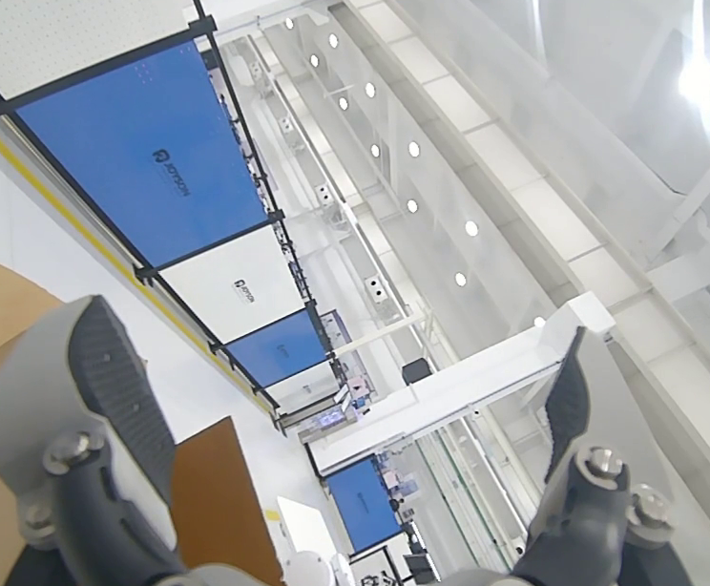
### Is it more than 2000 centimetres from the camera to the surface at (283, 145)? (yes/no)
no

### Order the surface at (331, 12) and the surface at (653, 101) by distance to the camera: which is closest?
the surface at (653, 101)

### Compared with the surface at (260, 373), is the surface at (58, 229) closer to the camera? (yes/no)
yes

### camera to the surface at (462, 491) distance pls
743 centimetres

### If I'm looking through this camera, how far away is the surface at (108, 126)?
238 centimetres

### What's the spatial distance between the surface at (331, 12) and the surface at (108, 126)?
712 centimetres

